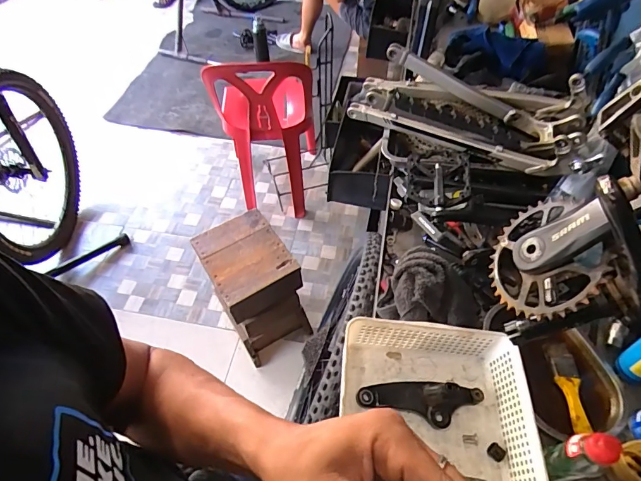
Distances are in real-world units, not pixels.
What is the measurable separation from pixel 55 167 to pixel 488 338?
1898 millimetres

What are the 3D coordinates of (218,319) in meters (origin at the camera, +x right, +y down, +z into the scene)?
(-0.403, 0.311, 1.609)

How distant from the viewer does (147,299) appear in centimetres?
166.1

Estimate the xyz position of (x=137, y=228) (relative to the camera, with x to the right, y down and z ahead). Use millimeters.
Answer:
(-839, -54, 1866)

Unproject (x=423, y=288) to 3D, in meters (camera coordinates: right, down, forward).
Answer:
(0.156, 0.072, 0.617)

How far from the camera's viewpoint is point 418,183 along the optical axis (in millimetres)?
820

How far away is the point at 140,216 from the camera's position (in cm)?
190.2

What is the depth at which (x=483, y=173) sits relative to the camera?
775 mm

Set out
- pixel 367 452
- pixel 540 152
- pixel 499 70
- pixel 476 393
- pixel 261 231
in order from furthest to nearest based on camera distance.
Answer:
pixel 261 231, pixel 499 70, pixel 540 152, pixel 476 393, pixel 367 452

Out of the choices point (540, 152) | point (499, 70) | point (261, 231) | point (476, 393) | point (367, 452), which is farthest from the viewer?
point (261, 231)

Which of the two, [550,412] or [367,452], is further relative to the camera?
[550,412]

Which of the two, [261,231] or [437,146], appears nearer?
[437,146]

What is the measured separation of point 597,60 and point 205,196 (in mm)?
1641

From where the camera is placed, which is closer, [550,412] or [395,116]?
[550,412]

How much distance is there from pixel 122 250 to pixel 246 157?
2.294 ft

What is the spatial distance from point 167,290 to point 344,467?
1.60m

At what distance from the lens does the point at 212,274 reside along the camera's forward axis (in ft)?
4.17

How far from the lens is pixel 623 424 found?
56.1 cm

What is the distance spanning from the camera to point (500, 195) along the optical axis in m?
0.79

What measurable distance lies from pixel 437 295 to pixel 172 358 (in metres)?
0.38

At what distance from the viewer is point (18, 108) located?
62.35 inches

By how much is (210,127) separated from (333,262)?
3.541 feet

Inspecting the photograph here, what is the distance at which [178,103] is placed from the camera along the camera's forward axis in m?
2.32
